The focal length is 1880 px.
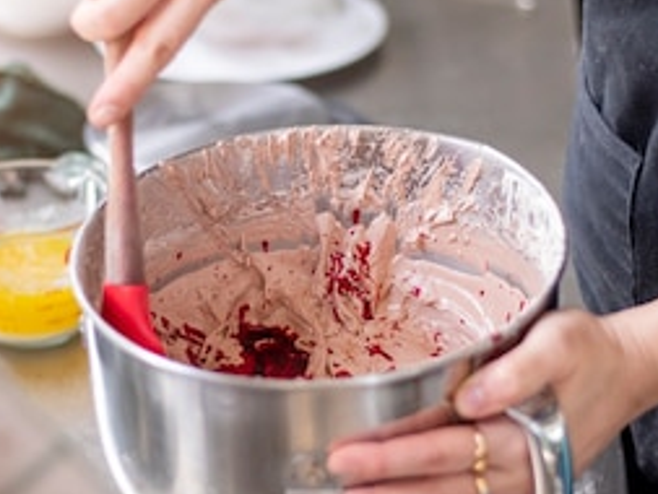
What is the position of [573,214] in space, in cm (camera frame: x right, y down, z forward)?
(18, -2, 137)

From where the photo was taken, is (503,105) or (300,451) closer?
(300,451)

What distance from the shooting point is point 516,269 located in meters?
1.10

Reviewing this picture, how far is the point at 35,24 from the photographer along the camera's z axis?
1.76 metres

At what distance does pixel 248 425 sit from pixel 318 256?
279mm

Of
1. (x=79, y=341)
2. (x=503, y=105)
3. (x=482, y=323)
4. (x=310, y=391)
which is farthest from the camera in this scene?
(x=503, y=105)

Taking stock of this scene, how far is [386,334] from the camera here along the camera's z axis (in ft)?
3.76

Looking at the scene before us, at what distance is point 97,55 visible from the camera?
5.85 feet

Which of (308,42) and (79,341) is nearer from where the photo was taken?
(79,341)

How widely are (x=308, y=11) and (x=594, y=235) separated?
59 centimetres

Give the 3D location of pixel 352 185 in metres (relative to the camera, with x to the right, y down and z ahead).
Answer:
(0.01, -0.04, 1.16)

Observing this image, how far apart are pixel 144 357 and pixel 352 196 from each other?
281mm

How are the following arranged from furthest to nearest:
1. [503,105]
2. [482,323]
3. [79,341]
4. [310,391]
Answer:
[503,105] → [79,341] → [482,323] → [310,391]

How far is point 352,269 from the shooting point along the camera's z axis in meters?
1.17

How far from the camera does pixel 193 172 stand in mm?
1130

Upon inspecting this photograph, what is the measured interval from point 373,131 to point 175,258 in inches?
5.6

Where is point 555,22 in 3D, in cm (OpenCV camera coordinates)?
(23, -23, 190)

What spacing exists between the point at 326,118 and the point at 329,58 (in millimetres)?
193

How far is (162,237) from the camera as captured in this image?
1.13 metres

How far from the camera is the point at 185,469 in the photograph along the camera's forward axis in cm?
93

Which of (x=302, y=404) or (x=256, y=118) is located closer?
(x=302, y=404)

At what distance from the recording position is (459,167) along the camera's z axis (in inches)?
44.0

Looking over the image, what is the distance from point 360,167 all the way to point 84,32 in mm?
202
